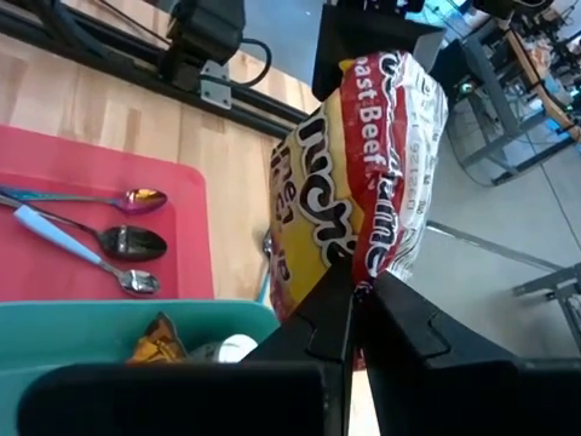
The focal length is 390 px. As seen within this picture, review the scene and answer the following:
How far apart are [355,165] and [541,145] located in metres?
4.080

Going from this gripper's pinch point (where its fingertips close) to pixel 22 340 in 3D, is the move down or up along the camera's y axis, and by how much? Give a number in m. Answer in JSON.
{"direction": "down", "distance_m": 0.079}

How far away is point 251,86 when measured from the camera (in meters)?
0.731

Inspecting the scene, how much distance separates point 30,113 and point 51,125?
0.023 m

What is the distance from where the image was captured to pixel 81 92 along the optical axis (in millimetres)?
522

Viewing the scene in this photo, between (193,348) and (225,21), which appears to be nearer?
(193,348)

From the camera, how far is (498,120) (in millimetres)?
3400

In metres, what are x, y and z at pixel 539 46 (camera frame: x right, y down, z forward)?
(2.157, -1.490, 3.203)

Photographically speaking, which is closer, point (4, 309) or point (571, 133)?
point (4, 309)

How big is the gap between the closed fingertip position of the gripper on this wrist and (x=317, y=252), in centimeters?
1.5

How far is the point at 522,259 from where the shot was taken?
3.108 m

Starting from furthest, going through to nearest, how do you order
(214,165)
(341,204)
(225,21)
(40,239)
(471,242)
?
(471,242), (214,165), (225,21), (40,239), (341,204)

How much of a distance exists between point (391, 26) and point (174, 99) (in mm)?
493

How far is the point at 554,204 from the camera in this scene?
3.908m

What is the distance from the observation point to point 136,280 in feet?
1.456

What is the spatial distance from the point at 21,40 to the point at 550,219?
4.383 meters

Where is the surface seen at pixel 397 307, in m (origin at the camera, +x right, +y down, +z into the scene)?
(0.021, 0.017, 0.075)

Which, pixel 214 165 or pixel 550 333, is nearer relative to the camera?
pixel 214 165

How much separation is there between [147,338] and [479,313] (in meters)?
2.495

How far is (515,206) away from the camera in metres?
3.451

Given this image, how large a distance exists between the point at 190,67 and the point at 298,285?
0.531 metres

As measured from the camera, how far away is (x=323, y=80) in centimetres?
23.3

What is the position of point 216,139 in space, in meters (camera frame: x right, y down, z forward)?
(-0.114, -0.121, 0.623)

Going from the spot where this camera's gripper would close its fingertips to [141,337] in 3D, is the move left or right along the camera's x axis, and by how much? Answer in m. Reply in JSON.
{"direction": "left", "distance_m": 0.158}

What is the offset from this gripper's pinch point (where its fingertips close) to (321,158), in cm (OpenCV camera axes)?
(-1.1, -3.5, 0.7)

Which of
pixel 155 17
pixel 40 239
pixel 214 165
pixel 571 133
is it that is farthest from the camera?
pixel 571 133

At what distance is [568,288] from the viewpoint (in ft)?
8.709
